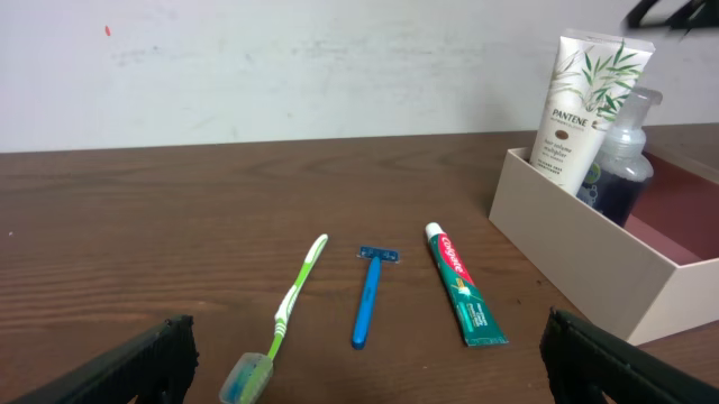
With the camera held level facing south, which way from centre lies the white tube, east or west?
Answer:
west
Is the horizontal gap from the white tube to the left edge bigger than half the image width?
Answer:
yes
